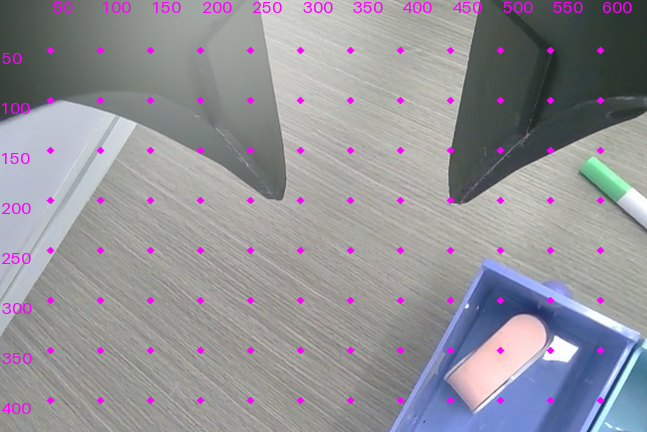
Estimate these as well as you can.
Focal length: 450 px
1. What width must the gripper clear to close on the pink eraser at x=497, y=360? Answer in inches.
Approx. 1.0 inches
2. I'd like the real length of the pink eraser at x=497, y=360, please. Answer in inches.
Approx. 2.4 inches
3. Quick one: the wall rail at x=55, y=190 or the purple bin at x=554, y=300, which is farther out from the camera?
The wall rail
